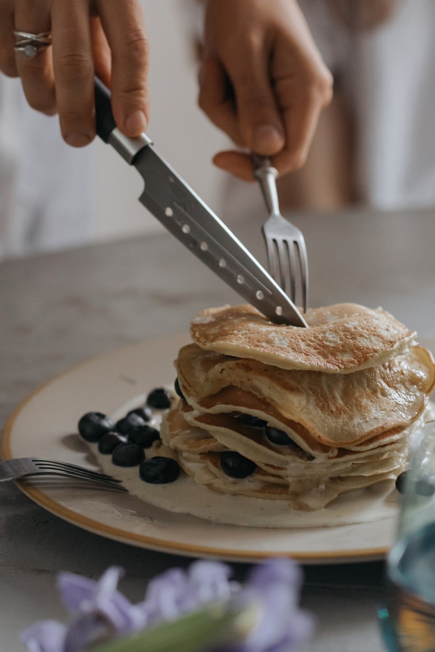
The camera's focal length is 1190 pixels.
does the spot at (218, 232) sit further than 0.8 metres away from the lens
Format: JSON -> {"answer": false}
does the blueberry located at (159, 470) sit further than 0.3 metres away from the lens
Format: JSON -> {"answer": true}
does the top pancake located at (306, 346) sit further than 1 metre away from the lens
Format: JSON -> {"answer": false}
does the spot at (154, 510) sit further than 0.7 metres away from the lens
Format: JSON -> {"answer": false}
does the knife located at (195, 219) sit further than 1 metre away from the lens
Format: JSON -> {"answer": false}
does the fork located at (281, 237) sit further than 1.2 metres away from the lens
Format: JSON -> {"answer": false}
